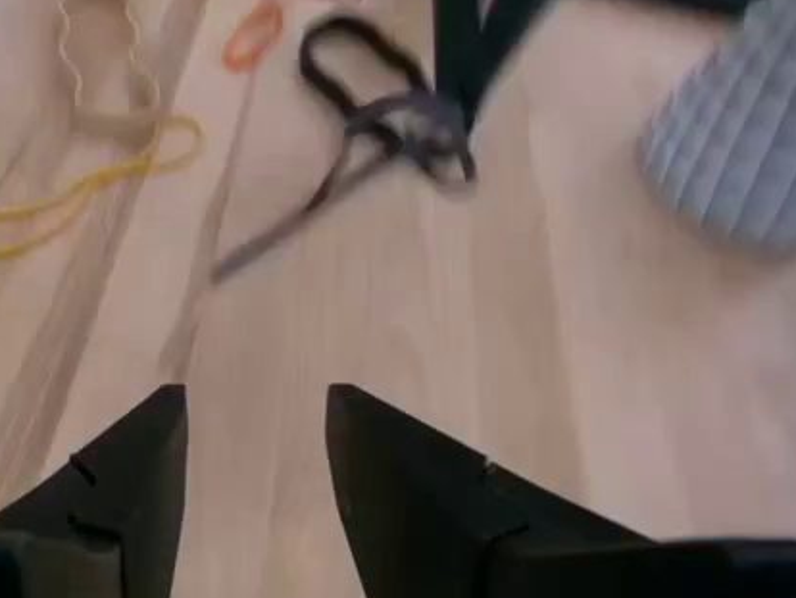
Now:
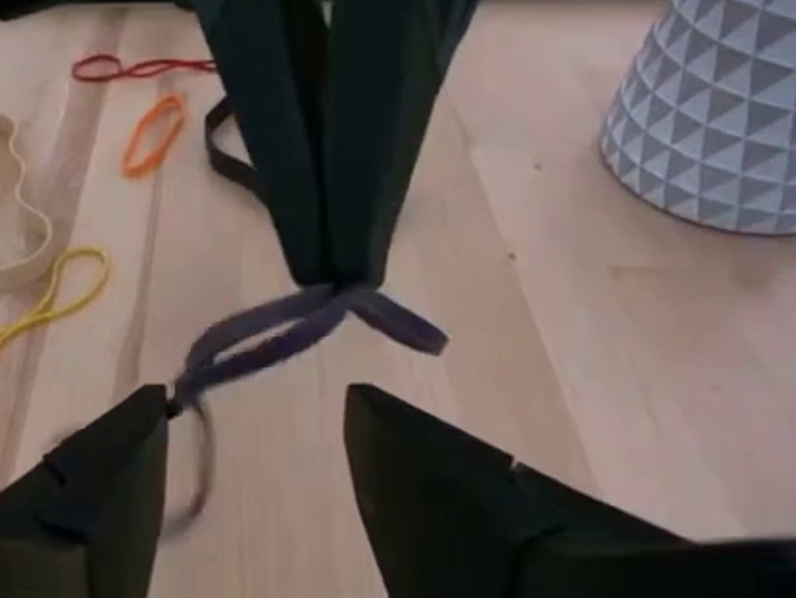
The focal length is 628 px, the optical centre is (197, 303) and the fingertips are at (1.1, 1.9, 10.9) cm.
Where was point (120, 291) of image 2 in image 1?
[209, 163]
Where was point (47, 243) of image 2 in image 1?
[154, 104]
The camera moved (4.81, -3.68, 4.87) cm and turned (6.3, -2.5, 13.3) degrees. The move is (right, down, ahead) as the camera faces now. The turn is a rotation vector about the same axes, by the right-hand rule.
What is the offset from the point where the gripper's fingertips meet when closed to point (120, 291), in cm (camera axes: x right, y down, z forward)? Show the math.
Match in image 1: (209, 163)
Lens distortion: small
With the camera's turn undone = (209, 163) rotated by (-6.3, 2.5, -13.3) degrees = (212, 231)
Shift in x = 212 - 120 = 92 px
Pixels from centre = 212 - 197 = 15 px
Depth = (focal length * move right - pixels from centre * move ahead) / shift = (628 * 4.81 - 15 * 4.87) / 92 = (3020.68 - 73.05) / 92 = 2947.63 / 92 = 32.0 cm
Right of the camera = (x - centre x) * depth / focal length = (120 - 197) * 32.0 / 628 = -3.9 cm
Down from the camera = (y - centre y) * depth / focal length = (291 - 303) * 32.0 / 628 = -0.6 cm
Offset = (right, down, depth) - fingertips = (-3.9, -0.6, 32.0) - (1.1, 1.9, 10.9) = (-5.0, -2.5, 21.1) cm
Would closing now pinch that exact spot? no
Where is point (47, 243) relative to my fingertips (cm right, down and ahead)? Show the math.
Match in image 1: (154, 104)
Lens distortion: small
With the camera's turn undone = (154, 104) rotated by (-6.3, 2.5, -13.3) degrees = (147, 189)
Shift in x = 147 - 47 = 100 px
Pixels from centre = 147 - 197 = -50 px
Depth = (focal length * move right - pixels from centre * move ahead) / shift = (628 * 4.81 - (-50) * 4.87) / 100 = (3020.68 - (-243.5)) / 100 = 3264.18 / 100 = 32.6 cm
Right of the camera = (x - centre x) * depth / focal length = (47 - 197) * 32.6 / 628 = -7.8 cm
Down from the camera = (y - centre y) * depth / focal length = (243 - 303) * 32.6 / 628 = -3.1 cm
Offset = (right, down, depth) - fingertips = (-7.8, -3.1, 32.6) - (1.1, 1.9, 10.9) = (-8.9, -5.0, 21.7) cm
Would closing now pinch that exact spot? no
